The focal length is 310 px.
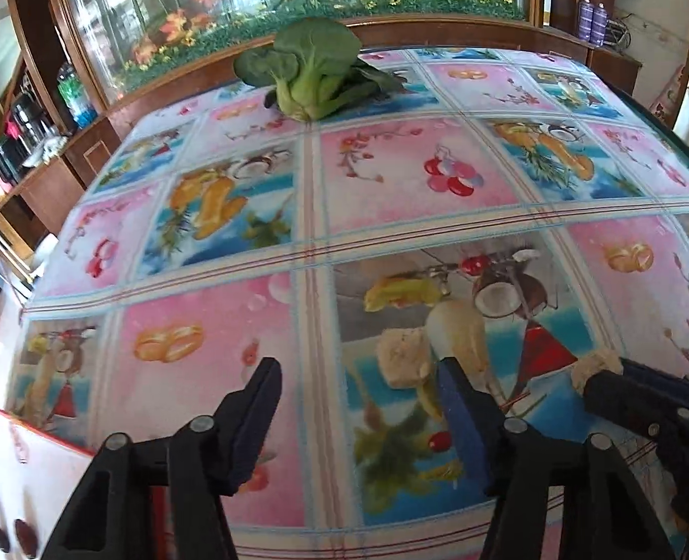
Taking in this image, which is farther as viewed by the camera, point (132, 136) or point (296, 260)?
point (132, 136)

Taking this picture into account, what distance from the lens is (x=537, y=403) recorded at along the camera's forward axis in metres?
0.108

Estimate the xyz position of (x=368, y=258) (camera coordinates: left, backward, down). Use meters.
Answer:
(-0.013, -0.165, -0.011)

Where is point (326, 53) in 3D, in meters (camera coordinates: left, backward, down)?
(0.018, -0.224, -0.202)

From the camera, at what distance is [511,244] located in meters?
0.156

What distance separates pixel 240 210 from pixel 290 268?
7.2 centimetres

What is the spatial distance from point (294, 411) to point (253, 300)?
6.4 cm

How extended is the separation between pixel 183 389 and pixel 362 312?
0.327ft

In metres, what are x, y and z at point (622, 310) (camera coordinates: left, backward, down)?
(-0.152, -0.120, 0.016)

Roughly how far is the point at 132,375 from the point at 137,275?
3.07 inches

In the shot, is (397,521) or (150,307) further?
(150,307)

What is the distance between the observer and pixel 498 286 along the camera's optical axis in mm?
143

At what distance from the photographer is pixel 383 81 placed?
24.8cm

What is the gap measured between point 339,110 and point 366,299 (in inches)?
8.68

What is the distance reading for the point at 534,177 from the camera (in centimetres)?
18.7

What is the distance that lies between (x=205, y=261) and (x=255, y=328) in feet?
0.213

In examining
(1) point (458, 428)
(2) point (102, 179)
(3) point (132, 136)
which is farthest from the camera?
(3) point (132, 136)

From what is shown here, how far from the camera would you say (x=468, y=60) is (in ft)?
1.071

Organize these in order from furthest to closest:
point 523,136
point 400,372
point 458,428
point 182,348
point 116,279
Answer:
1. point 523,136
2. point 116,279
3. point 182,348
4. point 400,372
5. point 458,428

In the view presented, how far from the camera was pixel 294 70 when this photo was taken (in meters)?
0.231

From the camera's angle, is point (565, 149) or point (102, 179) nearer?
point (565, 149)

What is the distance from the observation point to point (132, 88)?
84.1 centimetres

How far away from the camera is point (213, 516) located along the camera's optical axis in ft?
0.144
